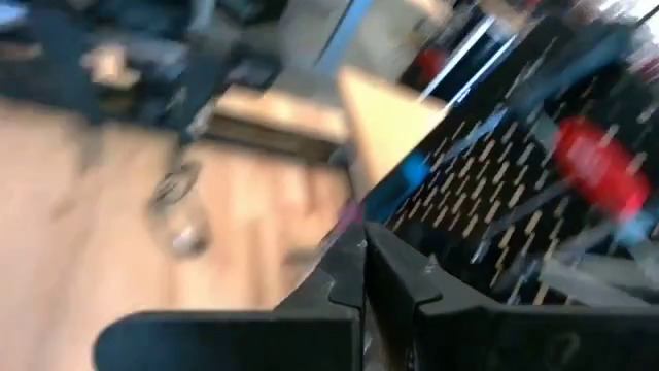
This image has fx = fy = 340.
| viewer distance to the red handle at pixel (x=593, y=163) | 23.3 centimetres. |
